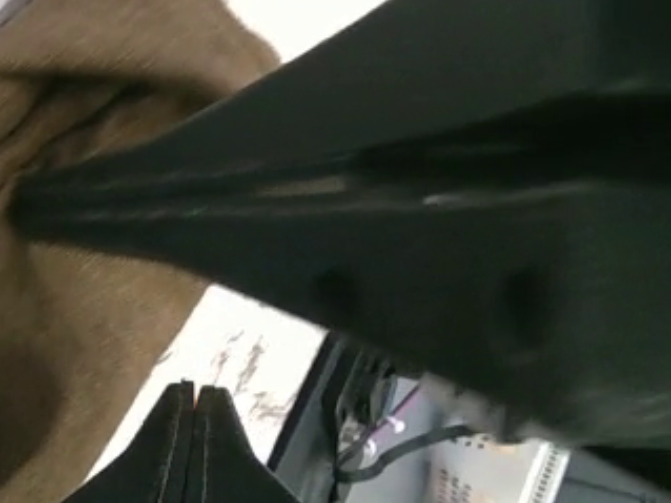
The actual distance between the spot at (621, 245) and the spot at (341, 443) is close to 39.2 centimeters.
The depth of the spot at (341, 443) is 44.6 centimeters.
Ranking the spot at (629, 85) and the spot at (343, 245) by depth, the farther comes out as the spot at (343, 245).
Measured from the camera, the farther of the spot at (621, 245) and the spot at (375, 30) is the spot at (375, 30).
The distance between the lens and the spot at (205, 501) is 8.9 centimeters.
